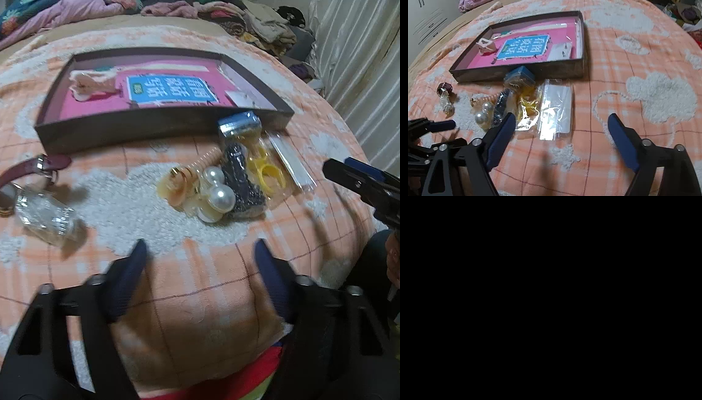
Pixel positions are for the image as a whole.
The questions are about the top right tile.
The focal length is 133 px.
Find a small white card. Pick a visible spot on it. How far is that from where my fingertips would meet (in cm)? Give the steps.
Where the fingertips would meet: at (563, 116), depth ≈ 12.9 cm
Small white card: at (561, 51), depth ≈ 24.8 cm
Forward = object depth − fingertip depth = 24.8 − 12.9 = 11.9 cm
Right of the fingertips ≈ -0.2 cm
Down from the fingertips ≈ -9.0 cm
Distance = √(forward² + right² + down²) = √(11.9² + (-0.2)² + (-9.0)²) = 14.9 cm
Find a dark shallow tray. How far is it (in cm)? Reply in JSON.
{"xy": [558, 68], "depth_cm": 19.6}
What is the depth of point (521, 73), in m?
0.185
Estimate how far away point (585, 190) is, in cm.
11.0
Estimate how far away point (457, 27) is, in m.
0.718
